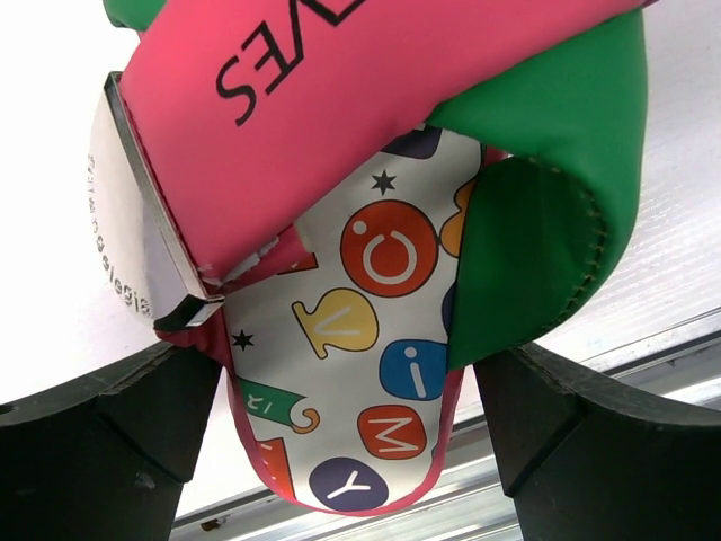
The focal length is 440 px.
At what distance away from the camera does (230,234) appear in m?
0.070

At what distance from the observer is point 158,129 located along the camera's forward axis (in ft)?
0.243

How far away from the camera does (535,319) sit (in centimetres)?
9.2

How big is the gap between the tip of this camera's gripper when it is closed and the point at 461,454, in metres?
0.088

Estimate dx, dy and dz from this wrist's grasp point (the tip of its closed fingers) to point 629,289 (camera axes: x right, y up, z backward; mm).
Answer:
(101, 12, -8)

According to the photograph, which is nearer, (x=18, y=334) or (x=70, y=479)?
(x=70, y=479)

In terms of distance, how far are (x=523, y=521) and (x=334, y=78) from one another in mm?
104

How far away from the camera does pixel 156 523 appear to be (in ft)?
0.329

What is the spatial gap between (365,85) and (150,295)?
0.182 feet

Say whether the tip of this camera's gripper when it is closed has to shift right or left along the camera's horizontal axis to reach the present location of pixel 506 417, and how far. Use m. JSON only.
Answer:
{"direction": "right", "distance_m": 0.043}

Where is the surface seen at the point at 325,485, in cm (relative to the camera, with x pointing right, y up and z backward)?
(-1.3, -7.0, -14.8)

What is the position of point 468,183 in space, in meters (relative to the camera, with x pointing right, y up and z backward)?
(0.026, 0.023, -0.110)

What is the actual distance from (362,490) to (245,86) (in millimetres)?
132

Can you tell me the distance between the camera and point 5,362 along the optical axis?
175mm

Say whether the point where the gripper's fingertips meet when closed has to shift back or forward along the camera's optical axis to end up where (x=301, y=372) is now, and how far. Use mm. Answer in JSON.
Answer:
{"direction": "back", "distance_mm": 19}

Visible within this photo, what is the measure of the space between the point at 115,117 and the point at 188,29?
0.079 feet

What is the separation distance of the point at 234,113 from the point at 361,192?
5.1 centimetres

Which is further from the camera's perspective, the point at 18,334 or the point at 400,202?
the point at 18,334

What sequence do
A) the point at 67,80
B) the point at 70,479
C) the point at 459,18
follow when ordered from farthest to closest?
the point at 67,80
the point at 70,479
the point at 459,18

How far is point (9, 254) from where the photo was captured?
0.512 feet

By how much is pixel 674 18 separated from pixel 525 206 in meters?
0.084

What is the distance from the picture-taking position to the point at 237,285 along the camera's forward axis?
82mm

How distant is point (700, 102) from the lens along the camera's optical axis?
0.433 feet

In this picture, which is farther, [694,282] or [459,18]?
[694,282]

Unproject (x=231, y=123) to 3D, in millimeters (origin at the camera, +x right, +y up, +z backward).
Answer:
(-20, 23, -65)

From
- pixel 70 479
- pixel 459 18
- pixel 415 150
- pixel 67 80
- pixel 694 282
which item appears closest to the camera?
pixel 459 18

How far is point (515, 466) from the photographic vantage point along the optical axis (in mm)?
107
